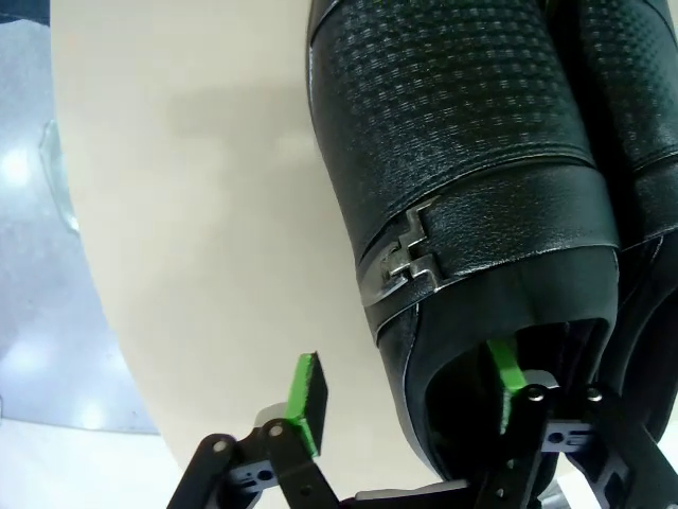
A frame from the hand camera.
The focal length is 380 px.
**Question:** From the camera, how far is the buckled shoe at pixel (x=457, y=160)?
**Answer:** The depth is 3.6 in.

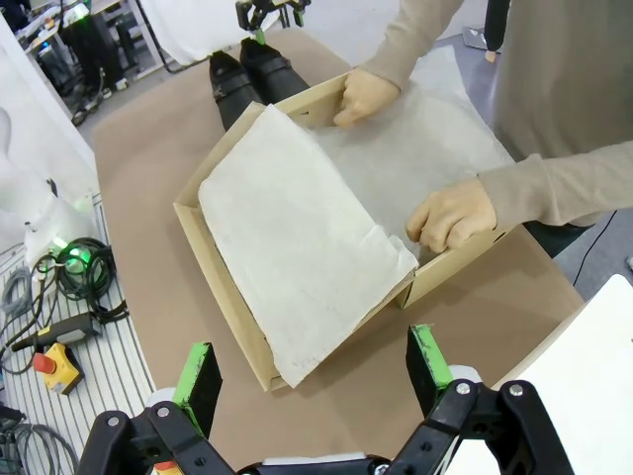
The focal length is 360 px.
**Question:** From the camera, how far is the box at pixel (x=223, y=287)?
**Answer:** The depth is 18.9 in.

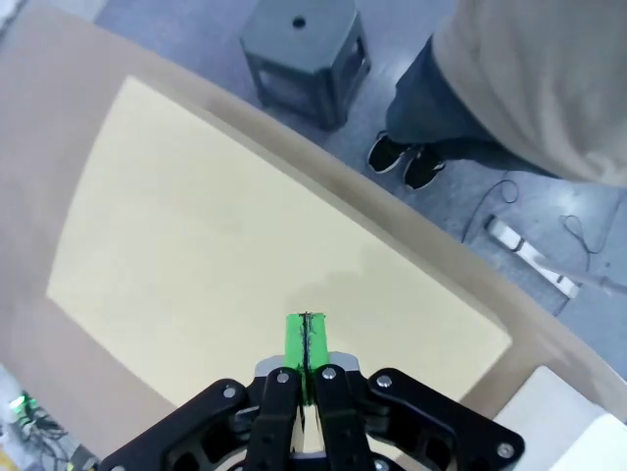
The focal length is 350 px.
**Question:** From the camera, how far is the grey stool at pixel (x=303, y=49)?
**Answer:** The depth is 32.2 in.

